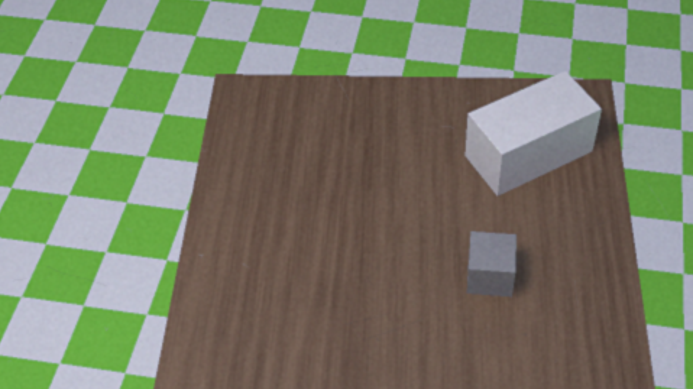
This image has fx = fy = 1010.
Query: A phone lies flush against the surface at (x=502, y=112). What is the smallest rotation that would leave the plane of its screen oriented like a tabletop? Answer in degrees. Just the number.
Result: 0
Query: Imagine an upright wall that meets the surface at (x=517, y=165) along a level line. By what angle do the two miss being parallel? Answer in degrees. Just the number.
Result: 0
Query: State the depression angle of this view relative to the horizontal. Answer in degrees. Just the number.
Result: 52
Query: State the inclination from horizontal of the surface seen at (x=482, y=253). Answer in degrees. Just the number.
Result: 0
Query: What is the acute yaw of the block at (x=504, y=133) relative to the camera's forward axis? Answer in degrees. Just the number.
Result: 66
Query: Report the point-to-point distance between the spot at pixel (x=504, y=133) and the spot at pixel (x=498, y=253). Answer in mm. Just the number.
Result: 76
